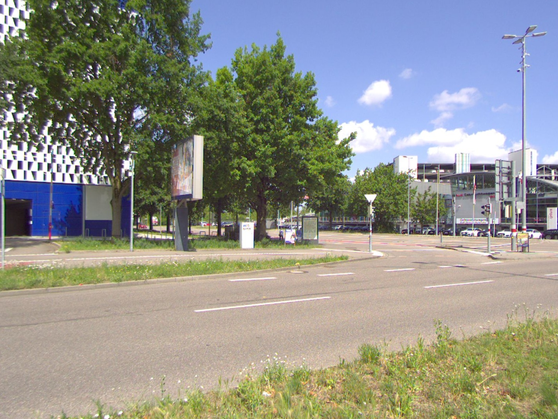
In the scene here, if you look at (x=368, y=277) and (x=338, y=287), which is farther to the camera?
(x=368, y=277)

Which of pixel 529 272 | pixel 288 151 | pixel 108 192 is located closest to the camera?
pixel 529 272

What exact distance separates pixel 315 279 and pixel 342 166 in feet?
67.4

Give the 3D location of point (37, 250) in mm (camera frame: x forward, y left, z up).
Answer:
(16635, 10518, -1730)

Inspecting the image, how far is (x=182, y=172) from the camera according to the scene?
1897 centimetres

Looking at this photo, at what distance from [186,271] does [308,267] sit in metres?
4.80

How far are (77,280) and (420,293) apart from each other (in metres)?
8.02

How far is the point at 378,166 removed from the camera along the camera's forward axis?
70.6m

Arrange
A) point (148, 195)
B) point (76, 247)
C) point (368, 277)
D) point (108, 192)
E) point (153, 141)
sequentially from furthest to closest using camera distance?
point (148, 195) > point (108, 192) > point (153, 141) > point (76, 247) > point (368, 277)

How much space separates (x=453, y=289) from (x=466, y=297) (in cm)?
107

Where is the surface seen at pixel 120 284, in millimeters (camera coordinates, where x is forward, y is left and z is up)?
(9497, 3941, -1776)

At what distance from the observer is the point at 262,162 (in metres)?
26.3

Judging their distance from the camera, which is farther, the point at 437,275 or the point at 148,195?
the point at 148,195

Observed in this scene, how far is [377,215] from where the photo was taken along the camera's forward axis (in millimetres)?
74125

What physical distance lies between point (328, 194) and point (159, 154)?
57257 millimetres

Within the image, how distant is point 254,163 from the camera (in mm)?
26115

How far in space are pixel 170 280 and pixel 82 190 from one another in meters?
22.1

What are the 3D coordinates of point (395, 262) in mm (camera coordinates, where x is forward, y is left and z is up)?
(15618, -4699, -2068)

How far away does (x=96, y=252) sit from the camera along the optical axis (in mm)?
16515

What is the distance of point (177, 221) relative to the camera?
1969 cm

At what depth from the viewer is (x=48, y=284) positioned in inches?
345

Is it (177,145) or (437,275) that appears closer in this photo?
(437,275)

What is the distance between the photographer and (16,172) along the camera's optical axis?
31812mm
